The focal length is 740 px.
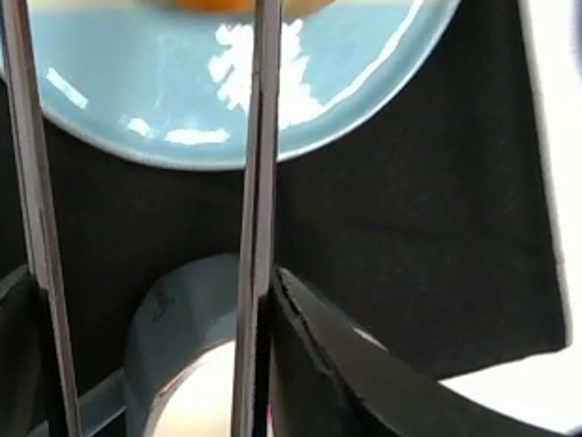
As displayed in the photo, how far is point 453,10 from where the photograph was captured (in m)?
0.299

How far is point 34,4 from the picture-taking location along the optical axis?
261 mm

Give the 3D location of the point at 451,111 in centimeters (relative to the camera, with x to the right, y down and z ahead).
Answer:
(6.5, -4.4, 31.3)

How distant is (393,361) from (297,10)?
0.179 m

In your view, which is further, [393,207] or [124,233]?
[393,207]

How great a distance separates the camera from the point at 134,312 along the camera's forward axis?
29.2 cm

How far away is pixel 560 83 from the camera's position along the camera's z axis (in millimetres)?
342

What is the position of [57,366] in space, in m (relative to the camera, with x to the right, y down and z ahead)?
(-0.045, 0.029, 0.137)

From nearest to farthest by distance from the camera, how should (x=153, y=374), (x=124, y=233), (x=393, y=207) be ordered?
(x=153, y=374), (x=124, y=233), (x=393, y=207)

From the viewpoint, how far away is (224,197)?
29.5 cm

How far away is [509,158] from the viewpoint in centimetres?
32.3

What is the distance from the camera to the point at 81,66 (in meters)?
0.269

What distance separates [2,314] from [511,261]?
257mm

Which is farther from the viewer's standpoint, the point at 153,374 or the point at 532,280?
the point at 532,280

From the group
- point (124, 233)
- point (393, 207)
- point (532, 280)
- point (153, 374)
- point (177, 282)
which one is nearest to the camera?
point (153, 374)

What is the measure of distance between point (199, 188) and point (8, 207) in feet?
0.248

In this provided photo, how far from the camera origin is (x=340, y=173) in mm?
303

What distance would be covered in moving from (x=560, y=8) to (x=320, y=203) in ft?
0.458

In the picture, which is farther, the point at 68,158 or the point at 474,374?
the point at 474,374

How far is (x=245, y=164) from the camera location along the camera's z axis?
285mm

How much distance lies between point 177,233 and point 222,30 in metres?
0.081

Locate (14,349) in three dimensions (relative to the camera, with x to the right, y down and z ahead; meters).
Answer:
(-0.045, 0.021, 0.115)

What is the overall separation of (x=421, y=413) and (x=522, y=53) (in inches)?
10.55
